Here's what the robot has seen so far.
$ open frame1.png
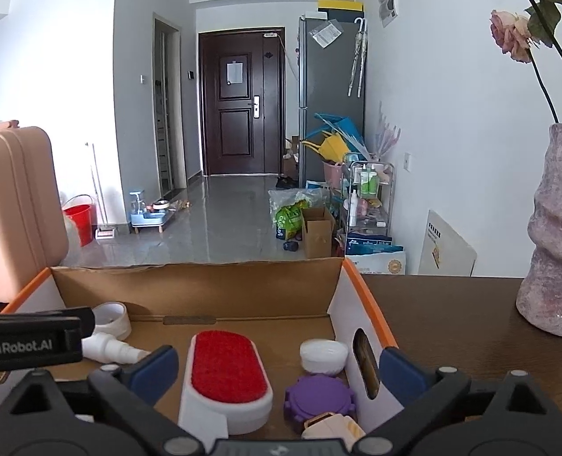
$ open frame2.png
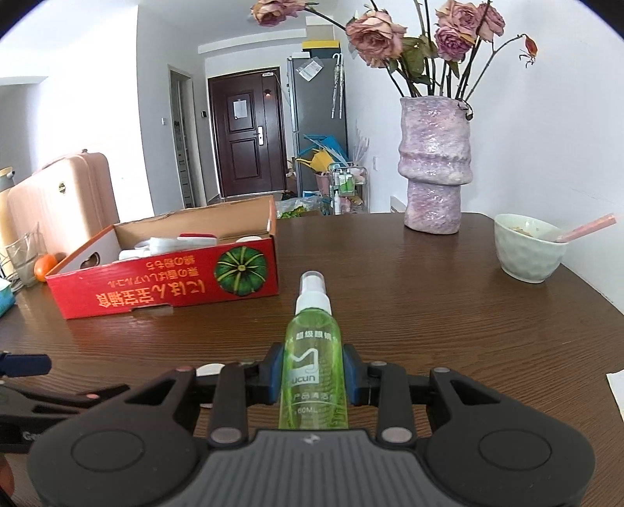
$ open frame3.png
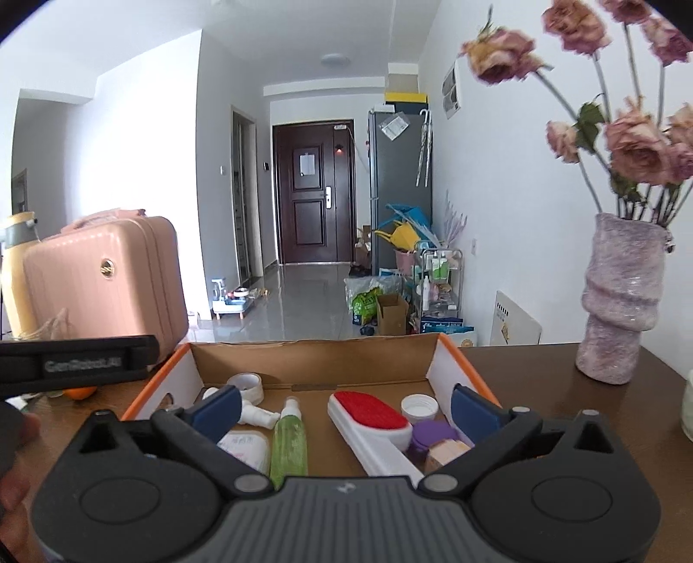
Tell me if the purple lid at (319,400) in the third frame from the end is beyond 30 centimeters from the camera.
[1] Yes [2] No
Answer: 2
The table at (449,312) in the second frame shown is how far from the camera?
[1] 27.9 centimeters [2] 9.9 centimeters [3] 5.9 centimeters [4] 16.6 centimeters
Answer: 1
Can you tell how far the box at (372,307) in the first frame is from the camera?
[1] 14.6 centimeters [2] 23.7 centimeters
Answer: 2
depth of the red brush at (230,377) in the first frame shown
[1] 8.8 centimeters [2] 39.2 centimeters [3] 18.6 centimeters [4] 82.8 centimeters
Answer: 3
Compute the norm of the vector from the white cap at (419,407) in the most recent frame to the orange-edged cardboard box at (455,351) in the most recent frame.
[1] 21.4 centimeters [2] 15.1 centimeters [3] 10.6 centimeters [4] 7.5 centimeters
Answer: 4
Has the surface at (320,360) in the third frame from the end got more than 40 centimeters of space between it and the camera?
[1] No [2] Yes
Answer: 1
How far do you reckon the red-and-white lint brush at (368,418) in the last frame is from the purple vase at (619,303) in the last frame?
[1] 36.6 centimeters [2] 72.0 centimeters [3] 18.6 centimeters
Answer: 1
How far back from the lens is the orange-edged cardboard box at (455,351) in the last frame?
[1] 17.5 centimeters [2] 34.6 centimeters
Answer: 2
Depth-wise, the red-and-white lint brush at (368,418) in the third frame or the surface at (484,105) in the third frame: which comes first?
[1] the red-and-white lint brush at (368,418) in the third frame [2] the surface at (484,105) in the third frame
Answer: 1
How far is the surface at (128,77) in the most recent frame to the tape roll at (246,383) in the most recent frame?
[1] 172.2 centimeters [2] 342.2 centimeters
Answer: 2
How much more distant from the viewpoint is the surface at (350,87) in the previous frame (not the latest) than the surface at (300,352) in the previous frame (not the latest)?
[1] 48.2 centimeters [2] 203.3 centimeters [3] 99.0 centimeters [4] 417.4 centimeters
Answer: 2
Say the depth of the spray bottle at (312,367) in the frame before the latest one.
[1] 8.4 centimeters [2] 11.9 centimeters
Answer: 2
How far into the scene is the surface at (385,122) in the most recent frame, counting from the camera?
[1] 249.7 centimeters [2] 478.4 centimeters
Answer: 1
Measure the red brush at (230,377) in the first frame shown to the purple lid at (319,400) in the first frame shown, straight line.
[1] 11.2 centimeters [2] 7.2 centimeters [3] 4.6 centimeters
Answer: 2
